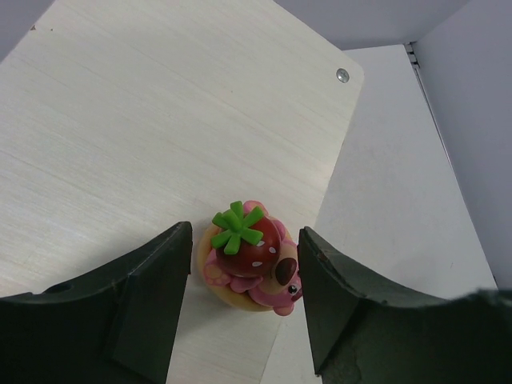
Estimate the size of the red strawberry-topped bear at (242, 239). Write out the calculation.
Physical span ≈ 3.2 cm
Edges: (211, 239), (280, 239)
Span in the image = 280 - 211 = 69 px
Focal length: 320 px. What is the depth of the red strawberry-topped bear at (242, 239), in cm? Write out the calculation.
Distance = focal length × physical span / span in the image = 320 × 3.2 / 69 = 14.8 cm
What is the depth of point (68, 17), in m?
0.176
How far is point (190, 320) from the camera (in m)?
0.170
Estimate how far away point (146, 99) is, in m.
0.184
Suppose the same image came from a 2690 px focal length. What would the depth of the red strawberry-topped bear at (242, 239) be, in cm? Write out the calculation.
Distance = focal length × physical span / span in the image = 2690 × 3.2 / 69 = 124.8 cm
